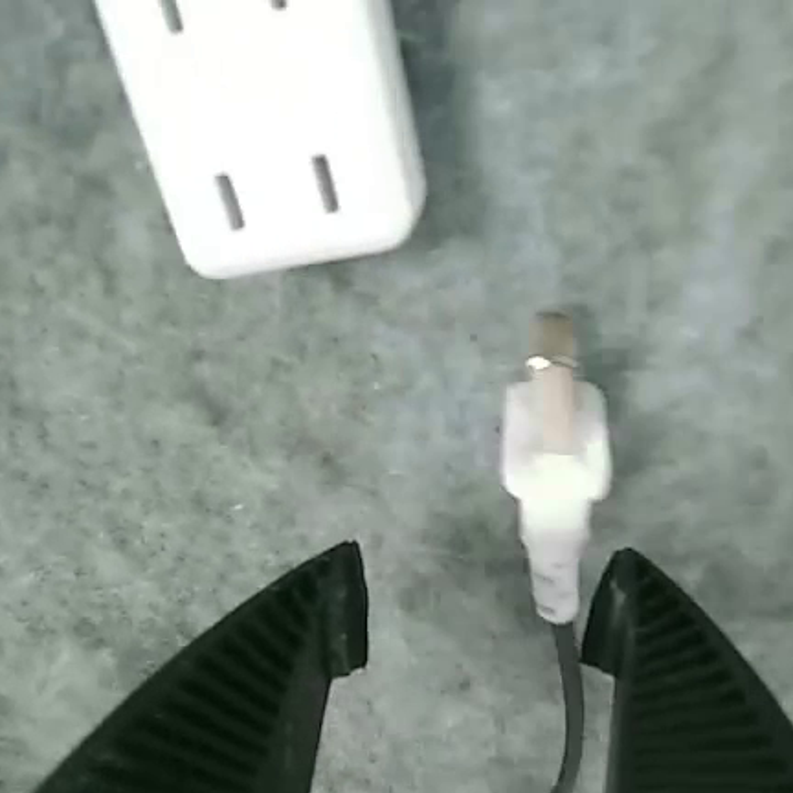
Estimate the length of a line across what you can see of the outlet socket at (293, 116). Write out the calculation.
Physical size ≈ 3.1 cm
Endpoints: (143, 142), (407, 98)
Apparent size = √((407 - 143)² + (142 - 98)²) = 268 px
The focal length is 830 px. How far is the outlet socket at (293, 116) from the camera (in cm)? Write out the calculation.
Distance = focal length × physical size / apparent size = 830 × 3.1 / 268 = 9.6 cm
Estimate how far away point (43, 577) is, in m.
0.154
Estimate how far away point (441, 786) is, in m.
0.174
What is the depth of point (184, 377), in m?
0.132
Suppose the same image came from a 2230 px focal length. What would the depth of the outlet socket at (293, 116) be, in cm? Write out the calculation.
Distance = focal length × physical size / apparent size = 2230 × 3.1 / 268 = 25.8 cm
